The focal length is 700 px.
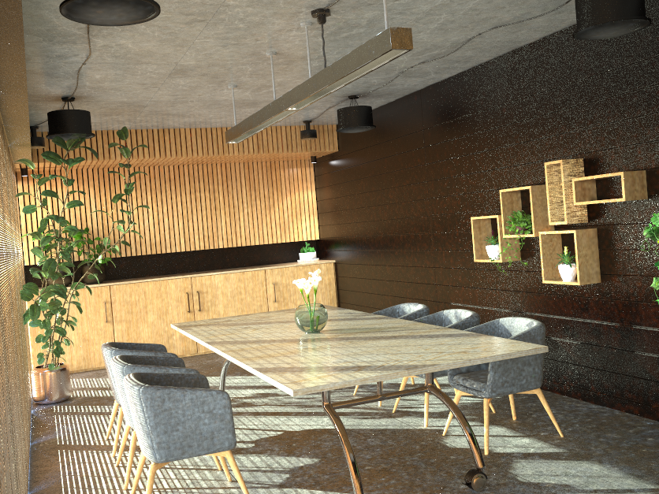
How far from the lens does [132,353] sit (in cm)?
613

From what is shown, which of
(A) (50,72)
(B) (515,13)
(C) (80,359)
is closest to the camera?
(B) (515,13)

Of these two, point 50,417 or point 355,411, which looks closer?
point 355,411

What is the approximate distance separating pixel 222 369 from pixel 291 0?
402cm

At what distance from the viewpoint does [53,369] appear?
27.2 ft

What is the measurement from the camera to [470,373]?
591cm

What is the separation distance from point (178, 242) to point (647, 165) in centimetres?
766

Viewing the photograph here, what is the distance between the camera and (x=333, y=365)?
4598 mm

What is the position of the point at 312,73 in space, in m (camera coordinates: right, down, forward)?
(-0.18, -1.86, 7.46)

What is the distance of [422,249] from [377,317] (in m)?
2.56

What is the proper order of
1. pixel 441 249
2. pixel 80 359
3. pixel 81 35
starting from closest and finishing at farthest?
pixel 81 35 → pixel 441 249 → pixel 80 359

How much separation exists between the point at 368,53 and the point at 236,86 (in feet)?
11.5

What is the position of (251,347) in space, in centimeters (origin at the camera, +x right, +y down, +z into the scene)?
(-63, 81, 563)

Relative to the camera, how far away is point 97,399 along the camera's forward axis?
27.4 ft

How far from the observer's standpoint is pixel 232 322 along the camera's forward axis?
7.29 metres

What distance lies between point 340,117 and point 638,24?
4.50 meters

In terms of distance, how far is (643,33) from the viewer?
5.68 meters

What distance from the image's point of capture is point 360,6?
5.31 m

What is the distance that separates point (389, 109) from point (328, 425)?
15.9 ft

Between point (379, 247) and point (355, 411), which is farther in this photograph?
point (379, 247)

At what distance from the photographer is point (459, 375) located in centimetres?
589

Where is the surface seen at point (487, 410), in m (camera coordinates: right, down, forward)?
(1.23, 1.28, 5.51)
